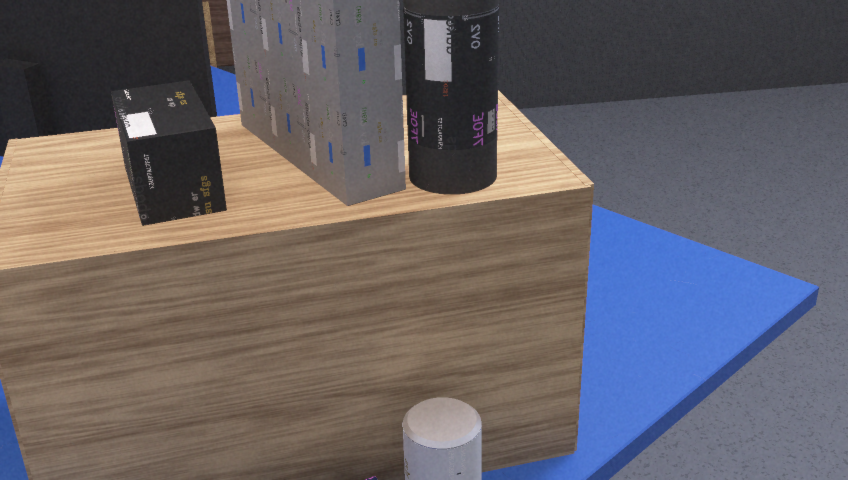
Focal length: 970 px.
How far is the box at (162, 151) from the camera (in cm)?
76.8
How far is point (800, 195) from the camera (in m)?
3.23
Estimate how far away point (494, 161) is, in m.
0.82
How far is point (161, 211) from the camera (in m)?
0.77
